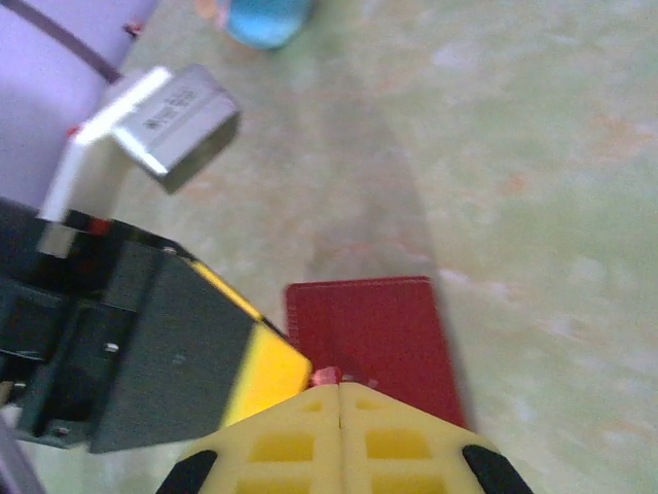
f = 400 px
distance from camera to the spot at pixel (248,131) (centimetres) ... 33.9
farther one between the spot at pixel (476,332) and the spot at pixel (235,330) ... spot at pixel (476,332)
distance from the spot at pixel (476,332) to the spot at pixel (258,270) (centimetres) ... 15.0
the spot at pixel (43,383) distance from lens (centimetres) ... 10.9
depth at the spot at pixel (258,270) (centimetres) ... 27.7
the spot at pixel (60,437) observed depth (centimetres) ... 11.1
